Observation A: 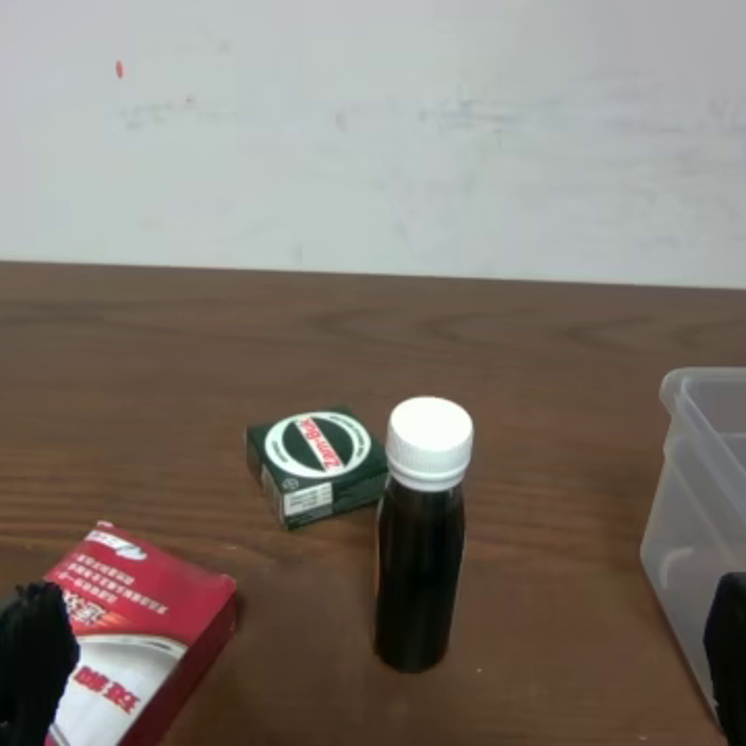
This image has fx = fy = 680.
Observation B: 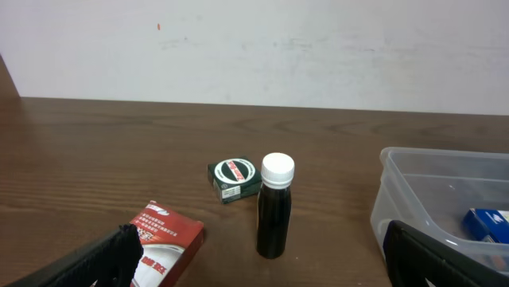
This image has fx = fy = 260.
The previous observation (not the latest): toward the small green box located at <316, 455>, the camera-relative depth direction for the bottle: farther
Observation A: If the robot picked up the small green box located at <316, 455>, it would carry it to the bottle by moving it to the right in the frame.
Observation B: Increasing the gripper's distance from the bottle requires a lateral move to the left.
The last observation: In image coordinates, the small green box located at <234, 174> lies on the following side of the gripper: left.
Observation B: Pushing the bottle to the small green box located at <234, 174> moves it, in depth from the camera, farther
